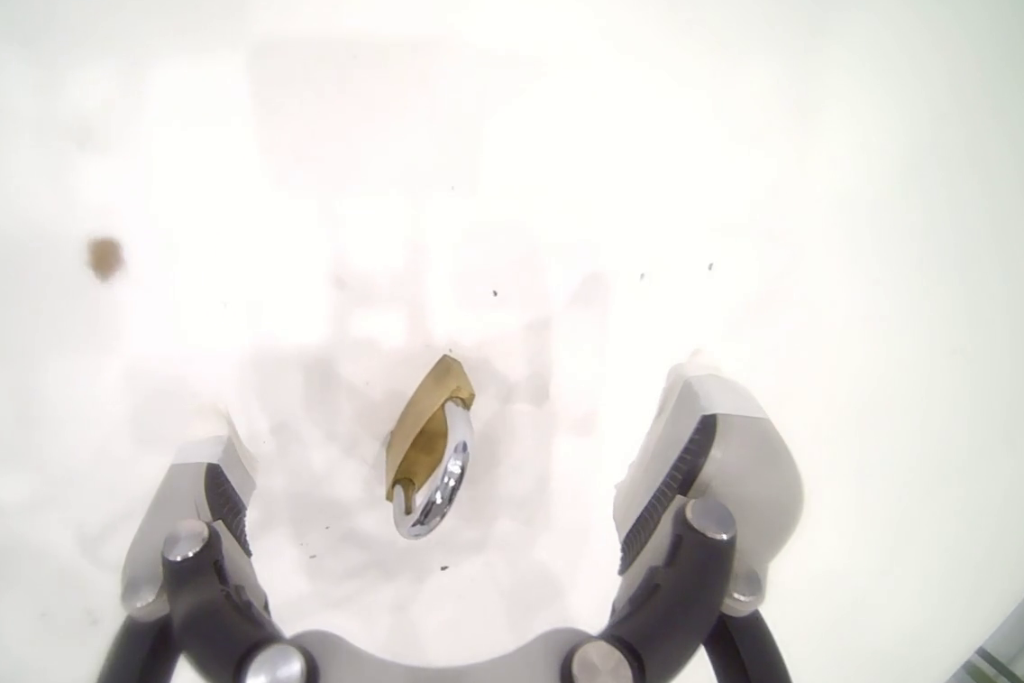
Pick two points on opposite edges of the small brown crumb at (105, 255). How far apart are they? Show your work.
True size ≈ 1.4 cm
Endpoints: (105, 236), (105, 281)
Size in the image = 281 - 236 = 45 px
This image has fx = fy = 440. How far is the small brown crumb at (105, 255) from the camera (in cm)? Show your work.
Depth = focal length × true size / size in the image = 440 × 1.4 / 45 = 13.7 cm
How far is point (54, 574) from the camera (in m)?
0.172
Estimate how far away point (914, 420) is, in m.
0.187
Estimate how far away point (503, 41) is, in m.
0.124
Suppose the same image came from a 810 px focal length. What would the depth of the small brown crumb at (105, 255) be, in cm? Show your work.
Depth = focal length × true size / size in the image = 810 × 1.4 / 45 = 25.2 cm
